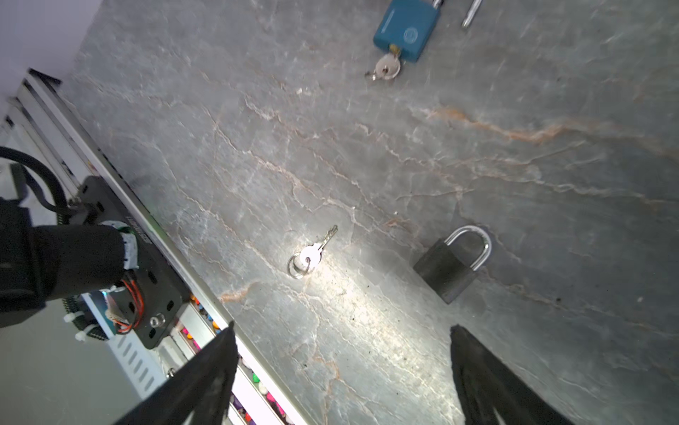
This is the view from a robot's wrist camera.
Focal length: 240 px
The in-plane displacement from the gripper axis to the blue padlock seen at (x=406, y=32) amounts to 50 millimeters right and 115 millimeters up.
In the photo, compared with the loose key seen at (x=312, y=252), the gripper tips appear lower.
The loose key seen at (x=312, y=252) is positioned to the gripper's left.
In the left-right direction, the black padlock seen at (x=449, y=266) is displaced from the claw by 74 millimeters right.
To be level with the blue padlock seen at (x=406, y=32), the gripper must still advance 152 millimeters.
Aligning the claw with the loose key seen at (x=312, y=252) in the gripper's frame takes 24 millimeters left and 38 millimeters down.
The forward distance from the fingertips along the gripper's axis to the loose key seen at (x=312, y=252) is 103 millimeters.
